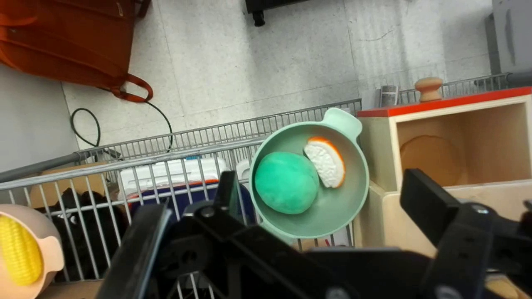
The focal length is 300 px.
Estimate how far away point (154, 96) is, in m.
1.052
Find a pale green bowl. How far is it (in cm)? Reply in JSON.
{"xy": [349, 216], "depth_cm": 30.7}
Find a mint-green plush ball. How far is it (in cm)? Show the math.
Pixel: (287, 182)
Endpoints: (254, 175), (318, 190)
Span in pixels = sqrt((318 - 254)^2 + (190 - 175)^2) = 66 px
Actual span: about 6.4 cm
Depth = focal length * actual span / span in pixels = 300 * 6.4 / 66 = 29.1 cm
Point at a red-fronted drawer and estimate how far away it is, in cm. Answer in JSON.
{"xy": [449, 102], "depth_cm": 24.5}
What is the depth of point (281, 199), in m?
0.290
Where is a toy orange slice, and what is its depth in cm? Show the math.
Pixel: (326, 161)
Endpoints: (313, 137), (341, 184)
Span in pixels = sqrt((341 - 313)^2 + (184 - 137)^2) = 55 px
Actual span: about 5.7 cm
Depth = focal length * actual span / span in pixels = 300 * 5.7 / 55 = 31.1 cm
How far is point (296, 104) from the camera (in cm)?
103.4
